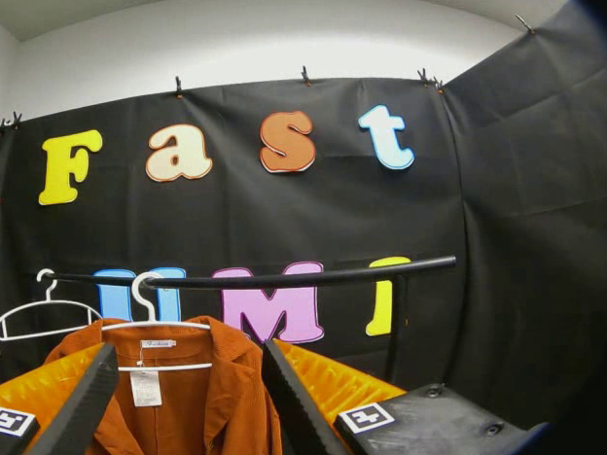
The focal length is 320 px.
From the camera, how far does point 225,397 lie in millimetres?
426

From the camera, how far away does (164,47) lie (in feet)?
4.459

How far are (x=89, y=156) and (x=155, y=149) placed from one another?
0.822ft

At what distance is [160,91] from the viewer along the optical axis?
1012 mm

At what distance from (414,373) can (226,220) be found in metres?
0.928

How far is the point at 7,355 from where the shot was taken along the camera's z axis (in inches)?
25.98

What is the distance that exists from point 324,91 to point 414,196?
54.3cm

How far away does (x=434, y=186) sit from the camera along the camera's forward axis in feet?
3.536

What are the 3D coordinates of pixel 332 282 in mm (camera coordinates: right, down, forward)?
(33, 65, 328)

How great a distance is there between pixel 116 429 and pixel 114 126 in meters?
1.070

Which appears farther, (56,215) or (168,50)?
(168,50)

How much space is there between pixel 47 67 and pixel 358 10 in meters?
2.164

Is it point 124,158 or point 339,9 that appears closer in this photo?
point 124,158

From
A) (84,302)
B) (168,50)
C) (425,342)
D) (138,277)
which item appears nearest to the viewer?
(138,277)

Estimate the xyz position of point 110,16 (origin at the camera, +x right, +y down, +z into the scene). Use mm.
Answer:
(-1151, -1682, 1349)

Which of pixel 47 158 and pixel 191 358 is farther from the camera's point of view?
pixel 47 158

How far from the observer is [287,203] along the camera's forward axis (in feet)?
3.193

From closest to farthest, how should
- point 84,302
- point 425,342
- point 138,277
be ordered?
1. point 138,277
2. point 84,302
3. point 425,342

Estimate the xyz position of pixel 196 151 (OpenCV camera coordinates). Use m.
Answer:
(-0.343, -0.288, 0.953)

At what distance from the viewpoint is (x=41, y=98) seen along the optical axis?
3.775 ft

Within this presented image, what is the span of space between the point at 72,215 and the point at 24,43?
195.9 centimetres

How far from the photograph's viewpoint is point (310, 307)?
0.925m

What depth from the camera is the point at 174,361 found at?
444mm
